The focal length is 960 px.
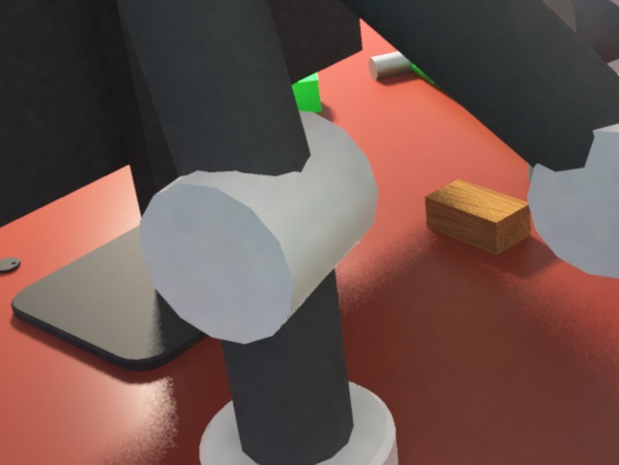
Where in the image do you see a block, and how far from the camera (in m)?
(478,216), 0.737 m

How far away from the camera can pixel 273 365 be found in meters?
0.469

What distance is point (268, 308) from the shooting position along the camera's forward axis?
43.0 cm

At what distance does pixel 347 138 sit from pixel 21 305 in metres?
0.367

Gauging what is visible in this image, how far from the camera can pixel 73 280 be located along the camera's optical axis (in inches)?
29.93

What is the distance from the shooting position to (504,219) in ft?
2.395

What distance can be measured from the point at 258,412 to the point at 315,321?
6.0 cm

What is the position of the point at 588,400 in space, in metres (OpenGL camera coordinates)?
(0.167, -0.101, -0.573)

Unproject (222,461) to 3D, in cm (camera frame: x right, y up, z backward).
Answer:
(-4.6, -12.1, -51.1)

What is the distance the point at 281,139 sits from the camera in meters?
0.429

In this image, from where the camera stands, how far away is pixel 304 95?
1.047m

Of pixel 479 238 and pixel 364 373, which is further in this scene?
pixel 479 238

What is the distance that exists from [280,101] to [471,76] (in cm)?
9.1

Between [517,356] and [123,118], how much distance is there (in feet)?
1.032

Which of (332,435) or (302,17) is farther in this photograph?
(302,17)

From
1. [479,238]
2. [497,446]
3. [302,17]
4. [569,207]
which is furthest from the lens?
[302,17]

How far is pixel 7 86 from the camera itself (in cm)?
60.9

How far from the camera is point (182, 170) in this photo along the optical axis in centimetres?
43.9
